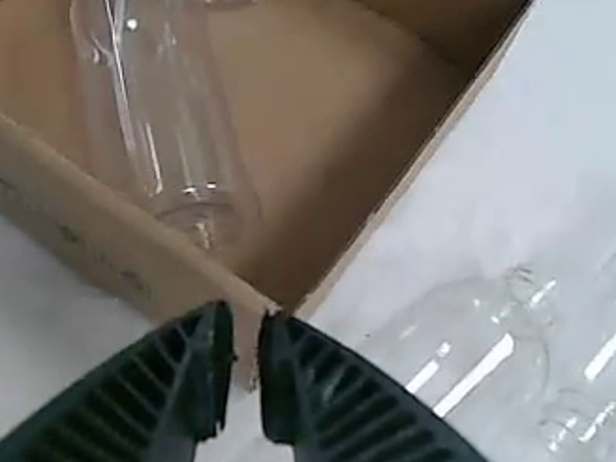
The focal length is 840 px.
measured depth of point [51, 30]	28.4 centimetres
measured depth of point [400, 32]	31.2 centimetres
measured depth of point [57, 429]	10.0 centimetres
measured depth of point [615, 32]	33.5 centimetres
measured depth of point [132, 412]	10.8 centimetres
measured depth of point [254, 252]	25.8 centimetres
